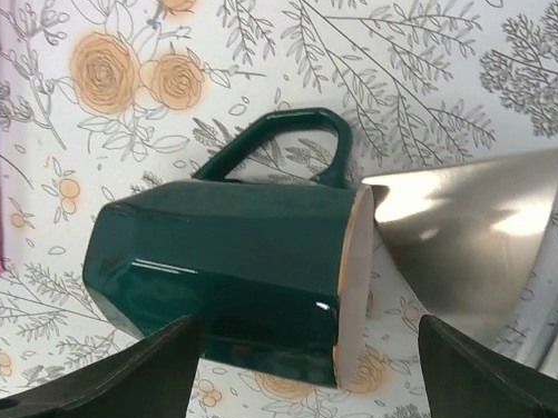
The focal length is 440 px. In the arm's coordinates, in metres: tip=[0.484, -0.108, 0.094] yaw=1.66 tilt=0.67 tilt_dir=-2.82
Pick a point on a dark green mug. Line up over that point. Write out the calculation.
Dark green mug: pixel (263, 259)
Spot straight below the gripper: (308, 325)
Error right in the image ≈ -0.016 m
Error up in the image ≈ 0.022 m
Image right, in the arm's axes = (cos(yaw), sin(yaw)) = (cos(1.66), sin(1.66)) = (-0.089, 0.996)
Image up, in the arm's axes = (-sin(yaw), cos(yaw)) = (-0.996, -0.089)
Move = error right · image right + error up · image up = -0.016 · (-0.089, 0.996) + 0.022 · (-0.996, -0.089) = (-0.020, -0.018) m
New position = tip + move = (0.484, -0.108) + (-0.020, -0.018) = (0.464, -0.126) m
Distance to move = √((-0.020)² + (-0.018)²) = 0.027 m
Lined up before moving (within 0.02 m)? 0.027 ≥ 0.02, so no
